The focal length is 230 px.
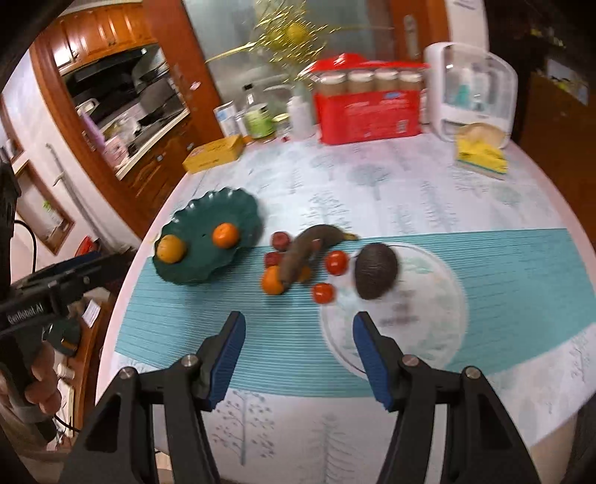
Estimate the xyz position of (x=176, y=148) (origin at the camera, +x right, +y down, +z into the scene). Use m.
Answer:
(-0.982, -0.862, 1.477)

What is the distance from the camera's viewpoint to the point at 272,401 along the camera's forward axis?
23.0cm

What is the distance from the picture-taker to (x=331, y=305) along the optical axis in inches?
11.47

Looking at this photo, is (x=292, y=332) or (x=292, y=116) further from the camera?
(x=292, y=116)

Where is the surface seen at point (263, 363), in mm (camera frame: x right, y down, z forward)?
(-45, 134, 262)

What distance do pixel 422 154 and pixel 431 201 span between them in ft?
0.59

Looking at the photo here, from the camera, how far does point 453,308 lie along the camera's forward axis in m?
0.24

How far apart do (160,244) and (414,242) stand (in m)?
0.44

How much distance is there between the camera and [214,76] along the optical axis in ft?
1.74

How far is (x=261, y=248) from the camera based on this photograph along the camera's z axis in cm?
37.5

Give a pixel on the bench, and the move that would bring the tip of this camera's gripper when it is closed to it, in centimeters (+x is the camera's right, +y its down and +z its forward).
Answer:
[372,178], offset (14.7, -19.4, 29.7)

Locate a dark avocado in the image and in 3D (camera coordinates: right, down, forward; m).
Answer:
(374, 271), at (0.088, 0.018, 0.256)

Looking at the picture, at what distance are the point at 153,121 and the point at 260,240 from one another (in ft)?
6.28

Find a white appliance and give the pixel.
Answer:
(473, 89)

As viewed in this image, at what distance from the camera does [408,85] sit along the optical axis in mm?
380

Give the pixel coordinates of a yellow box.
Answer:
(214, 152)

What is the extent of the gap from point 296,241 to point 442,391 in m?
0.25

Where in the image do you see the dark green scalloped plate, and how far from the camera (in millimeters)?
(197, 208), 471 millimeters

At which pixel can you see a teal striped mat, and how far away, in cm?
[279, 341], 27.6 cm

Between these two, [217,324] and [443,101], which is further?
[443,101]

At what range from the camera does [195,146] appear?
1726 millimetres

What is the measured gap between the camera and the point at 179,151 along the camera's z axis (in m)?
1.53

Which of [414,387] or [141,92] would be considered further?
[141,92]
